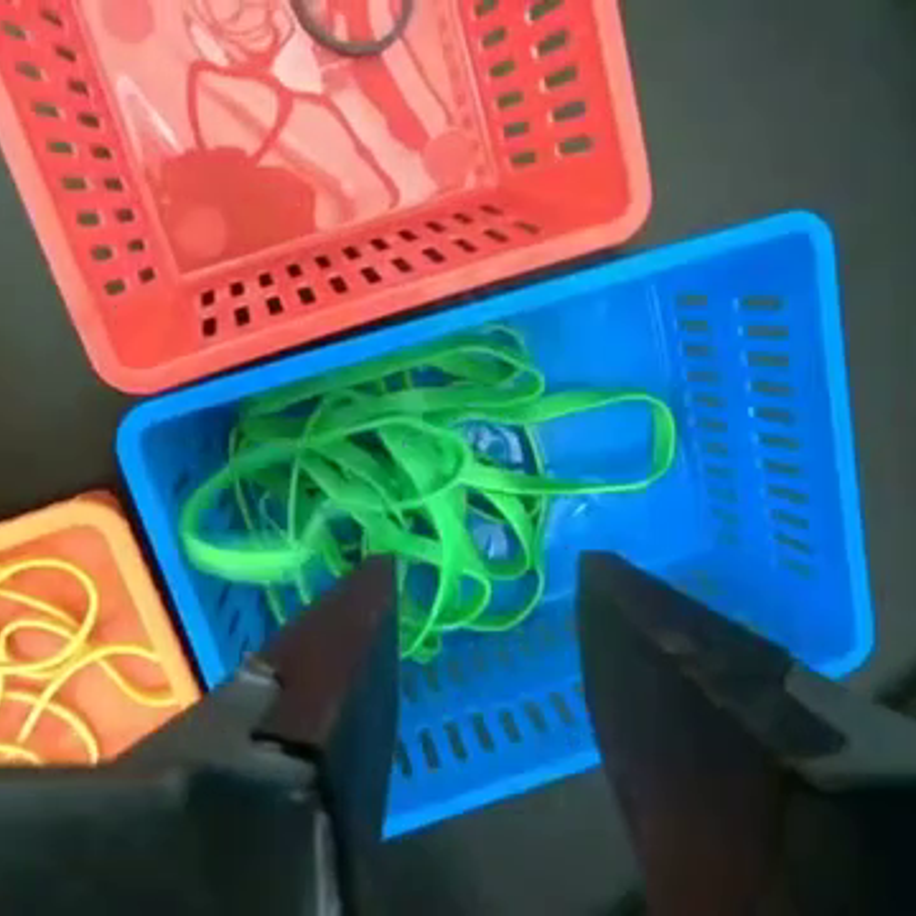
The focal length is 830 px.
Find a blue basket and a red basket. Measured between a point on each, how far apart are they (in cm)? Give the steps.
Blue basket: at (698, 321), depth ≈ 21.7 cm
Red basket: at (281, 189), depth ≈ 20.3 cm
Gap in the image plane ≈ 11.2 cm
Depth gap = 21.7 - 20.3 = 1.4 cm
Straight-line distance = sqrt(gap in the image plane^2 + depth gap^2) = sqrt(11.2^2 + 1.4^2) = 11.3 cm
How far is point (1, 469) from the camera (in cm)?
21.2
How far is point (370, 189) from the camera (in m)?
0.206
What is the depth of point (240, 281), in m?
0.198
